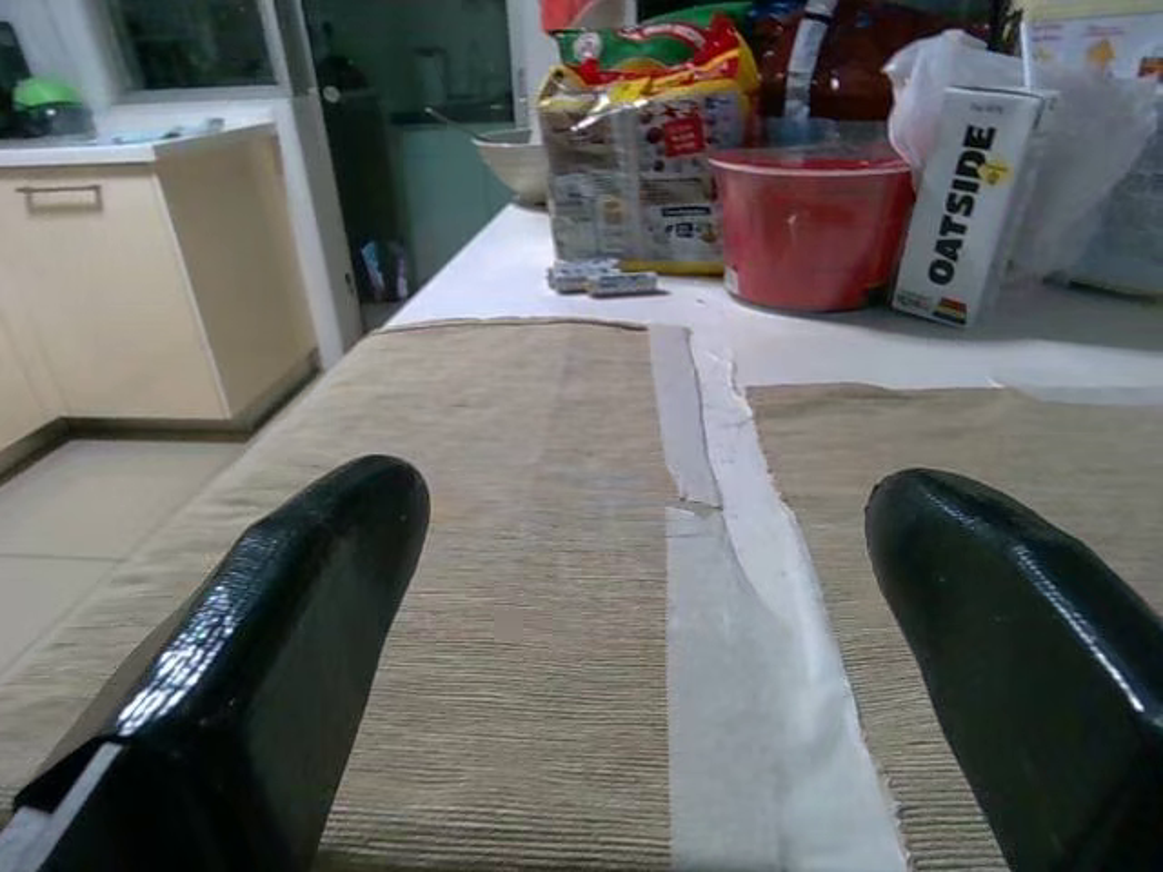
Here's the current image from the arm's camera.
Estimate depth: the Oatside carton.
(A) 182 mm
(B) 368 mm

(B)

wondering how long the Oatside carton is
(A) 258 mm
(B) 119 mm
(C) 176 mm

(B)

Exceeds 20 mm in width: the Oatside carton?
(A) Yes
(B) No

(A)

